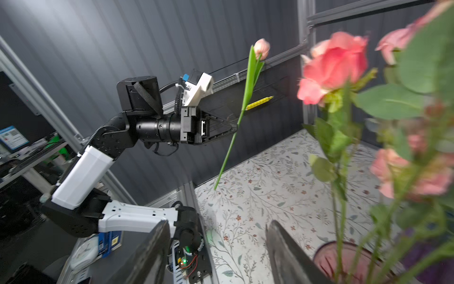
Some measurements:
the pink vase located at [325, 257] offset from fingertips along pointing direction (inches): 3.2
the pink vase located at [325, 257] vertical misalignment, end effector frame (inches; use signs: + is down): 7.3
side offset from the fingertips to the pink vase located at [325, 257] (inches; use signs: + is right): 6.8
